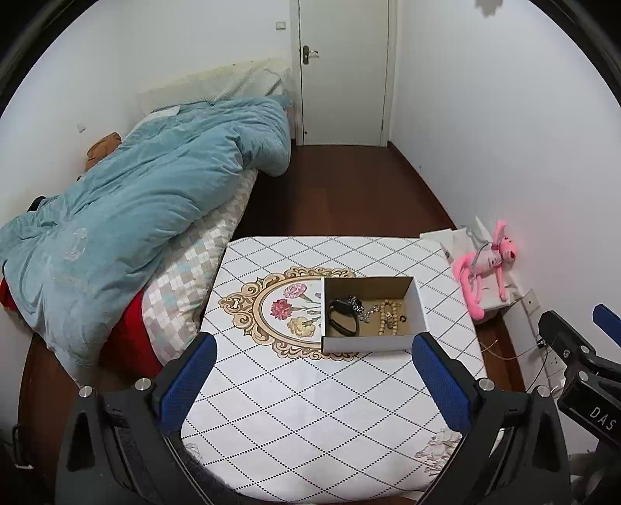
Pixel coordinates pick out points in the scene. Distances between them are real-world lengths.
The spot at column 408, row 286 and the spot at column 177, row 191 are 55.6 cm apart.
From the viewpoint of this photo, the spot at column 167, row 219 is 45.6 cm away.
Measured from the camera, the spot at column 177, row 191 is 48.7 cm away.
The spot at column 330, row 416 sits 32.3 cm from the camera.
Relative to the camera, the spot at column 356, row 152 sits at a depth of 206.1 cm.
